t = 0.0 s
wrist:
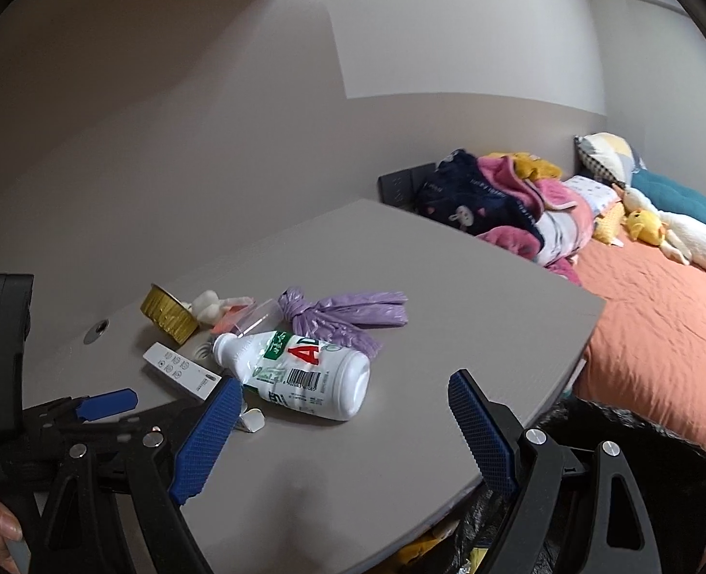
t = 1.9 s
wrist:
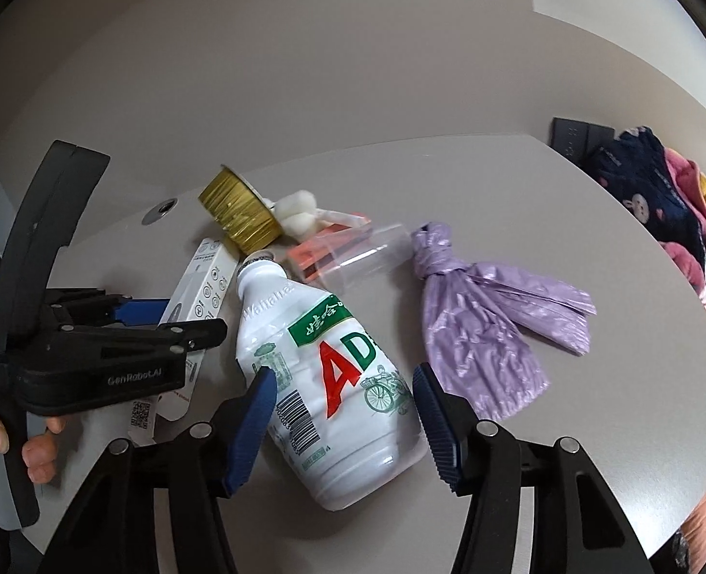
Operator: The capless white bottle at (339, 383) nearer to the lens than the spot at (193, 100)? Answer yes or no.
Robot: yes
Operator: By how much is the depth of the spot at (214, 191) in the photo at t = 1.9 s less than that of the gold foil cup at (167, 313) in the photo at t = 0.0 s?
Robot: 7.8 cm
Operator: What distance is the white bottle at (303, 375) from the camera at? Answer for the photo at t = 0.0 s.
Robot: 20.8 cm
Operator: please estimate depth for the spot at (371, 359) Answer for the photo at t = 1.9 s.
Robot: 11.1 cm
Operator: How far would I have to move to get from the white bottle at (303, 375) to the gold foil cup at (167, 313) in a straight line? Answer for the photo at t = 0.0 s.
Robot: 18.1 cm
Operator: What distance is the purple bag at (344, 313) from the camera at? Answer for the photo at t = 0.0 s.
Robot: 29.5 cm
